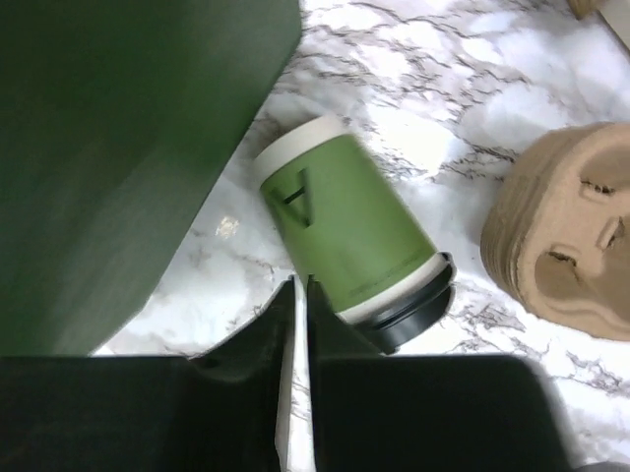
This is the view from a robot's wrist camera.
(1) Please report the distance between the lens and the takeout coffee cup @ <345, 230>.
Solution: approx. 0.203 metres
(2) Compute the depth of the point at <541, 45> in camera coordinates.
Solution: approx. 0.244 metres
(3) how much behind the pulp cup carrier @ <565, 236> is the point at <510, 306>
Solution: approx. 0.059 metres
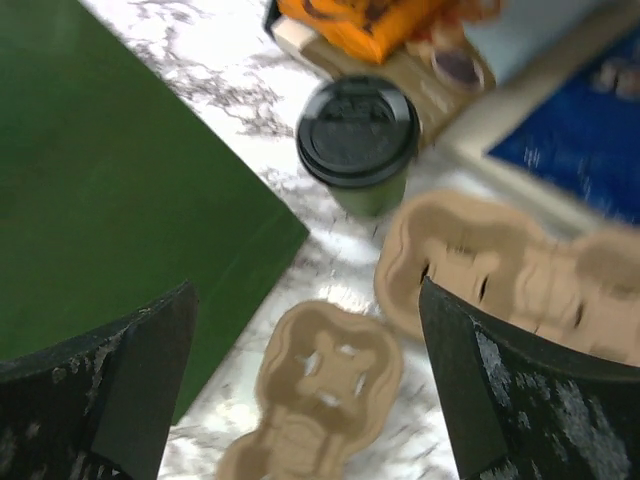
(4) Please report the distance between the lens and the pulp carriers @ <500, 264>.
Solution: approx. 0.290 metres
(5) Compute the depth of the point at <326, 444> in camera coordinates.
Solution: approx. 0.282 metres
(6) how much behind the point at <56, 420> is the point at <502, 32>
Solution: approx. 0.253 metres
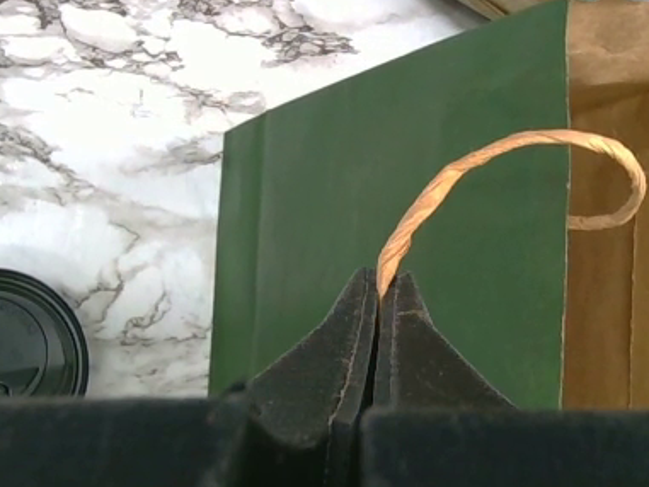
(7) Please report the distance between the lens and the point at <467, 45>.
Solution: approx. 0.203 metres
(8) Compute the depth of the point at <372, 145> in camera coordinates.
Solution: approx. 0.240 metres
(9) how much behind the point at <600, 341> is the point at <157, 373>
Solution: approx. 0.111 metres
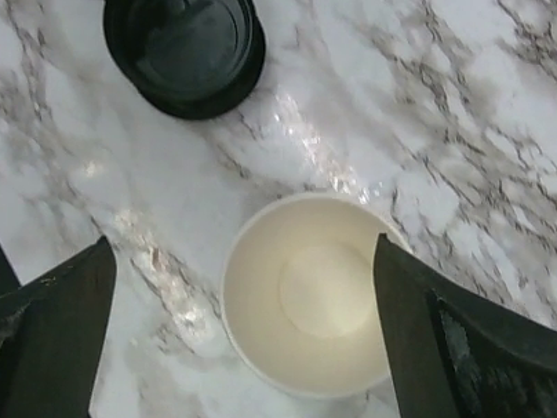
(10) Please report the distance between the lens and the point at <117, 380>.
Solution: approx. 0.355 metres
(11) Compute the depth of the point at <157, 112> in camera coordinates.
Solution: approx. 0.375 metres
